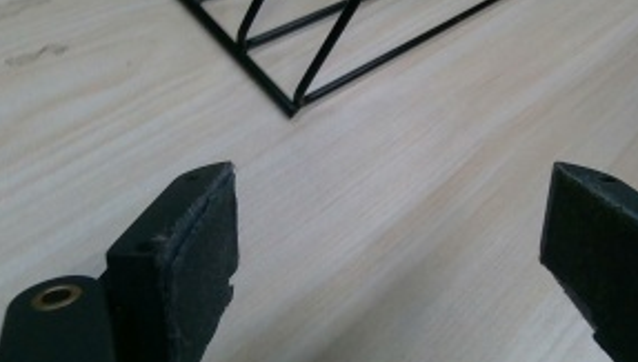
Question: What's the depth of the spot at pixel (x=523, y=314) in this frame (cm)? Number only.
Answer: 14.9

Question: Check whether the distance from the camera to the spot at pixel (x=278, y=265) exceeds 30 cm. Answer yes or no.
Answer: no

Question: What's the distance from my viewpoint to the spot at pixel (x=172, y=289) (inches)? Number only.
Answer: 2.7

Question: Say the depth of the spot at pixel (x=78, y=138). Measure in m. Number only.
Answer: 0.154

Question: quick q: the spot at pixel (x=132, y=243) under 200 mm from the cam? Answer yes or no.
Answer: yes

